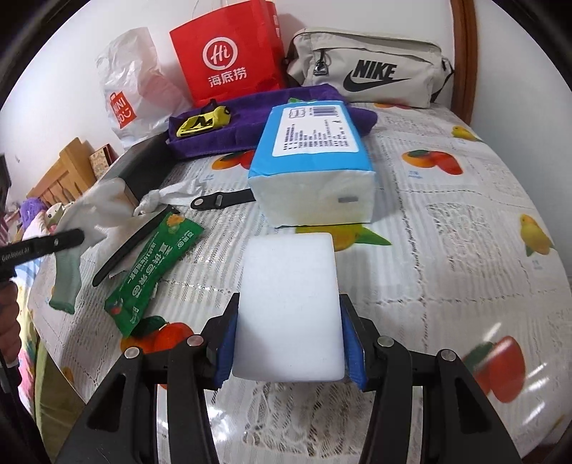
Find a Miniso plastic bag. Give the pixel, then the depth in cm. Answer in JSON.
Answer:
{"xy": [132, 89], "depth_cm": 31.5}

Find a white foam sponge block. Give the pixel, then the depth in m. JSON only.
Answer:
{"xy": [289, 307], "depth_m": 0.102}

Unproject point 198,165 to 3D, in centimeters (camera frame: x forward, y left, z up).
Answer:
(28.8, 13.4, 11.4)

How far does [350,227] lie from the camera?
175 millimetres

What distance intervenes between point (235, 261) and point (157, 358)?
11.2cm

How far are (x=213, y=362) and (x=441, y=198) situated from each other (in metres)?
0.226

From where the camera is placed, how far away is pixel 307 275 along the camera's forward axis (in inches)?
4.38

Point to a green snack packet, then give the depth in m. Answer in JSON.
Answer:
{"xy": [153, 264], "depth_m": 0.170}

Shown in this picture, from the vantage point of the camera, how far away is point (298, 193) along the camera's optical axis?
152mm

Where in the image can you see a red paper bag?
(228,53)

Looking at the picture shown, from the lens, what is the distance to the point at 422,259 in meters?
0.143

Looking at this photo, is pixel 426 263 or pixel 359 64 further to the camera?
pixel 359 64

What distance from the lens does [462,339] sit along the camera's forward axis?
0.100 meters

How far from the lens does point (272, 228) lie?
0.615 feet

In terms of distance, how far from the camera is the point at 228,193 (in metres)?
0.228

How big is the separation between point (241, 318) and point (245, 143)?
0.252m

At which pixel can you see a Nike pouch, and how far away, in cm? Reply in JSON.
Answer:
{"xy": [368, 68], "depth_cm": 31.4}

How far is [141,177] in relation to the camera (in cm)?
23.6

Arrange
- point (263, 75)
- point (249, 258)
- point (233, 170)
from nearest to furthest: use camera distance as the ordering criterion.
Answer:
1. point (249, 258)
2. point (233, 170)
3. point (263, 75)

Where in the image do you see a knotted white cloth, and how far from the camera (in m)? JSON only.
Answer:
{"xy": [161, 197], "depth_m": 0.237}

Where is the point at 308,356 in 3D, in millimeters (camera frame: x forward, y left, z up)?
(87, -8, -49)

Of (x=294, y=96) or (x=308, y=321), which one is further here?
(x=294, y=96)

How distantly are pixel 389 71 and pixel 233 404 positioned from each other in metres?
0.538
